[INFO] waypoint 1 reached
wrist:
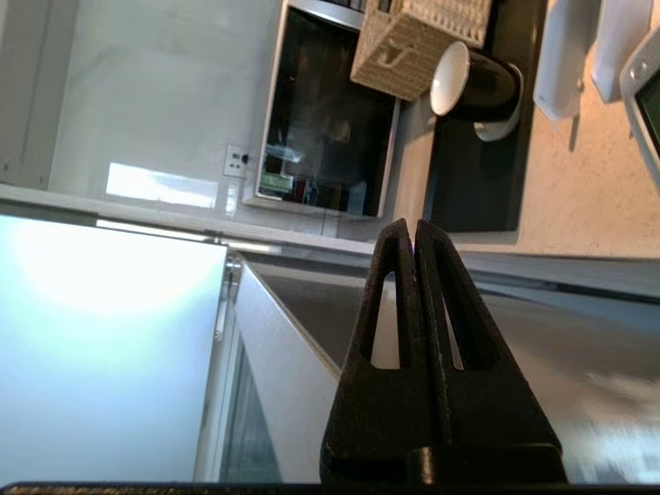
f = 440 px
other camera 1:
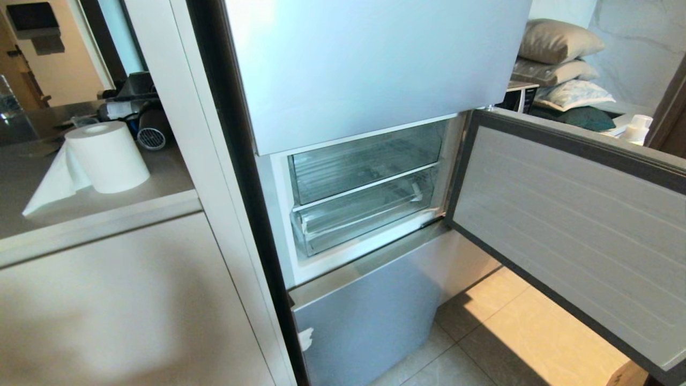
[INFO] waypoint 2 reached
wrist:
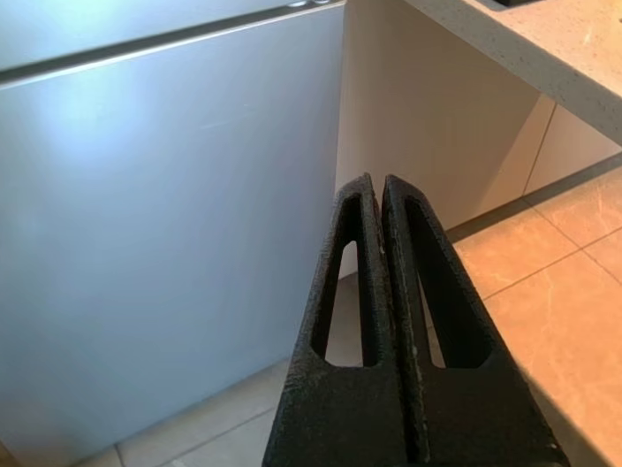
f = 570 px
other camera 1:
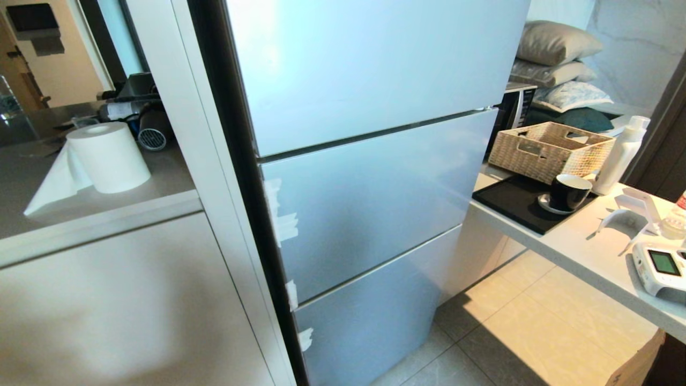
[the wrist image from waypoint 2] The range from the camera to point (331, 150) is 0.883 m.
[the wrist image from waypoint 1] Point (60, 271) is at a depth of 0.587 m.
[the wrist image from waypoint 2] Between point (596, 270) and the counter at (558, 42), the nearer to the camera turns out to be the counter at (558, 42).
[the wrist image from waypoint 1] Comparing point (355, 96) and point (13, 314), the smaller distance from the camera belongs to point (13, 314).
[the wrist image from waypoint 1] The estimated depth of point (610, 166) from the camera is 0.421 m.
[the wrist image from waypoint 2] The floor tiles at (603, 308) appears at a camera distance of 1.357 m.
